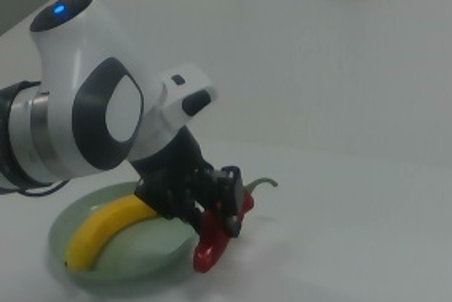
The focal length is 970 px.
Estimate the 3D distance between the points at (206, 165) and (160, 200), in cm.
9.3
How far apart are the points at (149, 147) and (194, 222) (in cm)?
16.8
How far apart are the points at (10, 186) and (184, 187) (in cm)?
21.3
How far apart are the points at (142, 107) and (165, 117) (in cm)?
3.0
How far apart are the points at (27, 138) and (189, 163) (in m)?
0.21
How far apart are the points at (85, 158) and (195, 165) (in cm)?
19.5
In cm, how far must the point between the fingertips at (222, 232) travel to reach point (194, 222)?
3.9
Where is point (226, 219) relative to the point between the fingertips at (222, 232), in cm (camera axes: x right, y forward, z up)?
0.3, -4.1, 1.7
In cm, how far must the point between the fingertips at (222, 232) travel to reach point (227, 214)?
5.5
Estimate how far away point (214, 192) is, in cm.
111.2
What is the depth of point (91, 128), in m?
0.89
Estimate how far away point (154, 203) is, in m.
1.14
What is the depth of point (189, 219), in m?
1.15
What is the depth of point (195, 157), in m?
1.06
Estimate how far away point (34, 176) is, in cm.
93.0
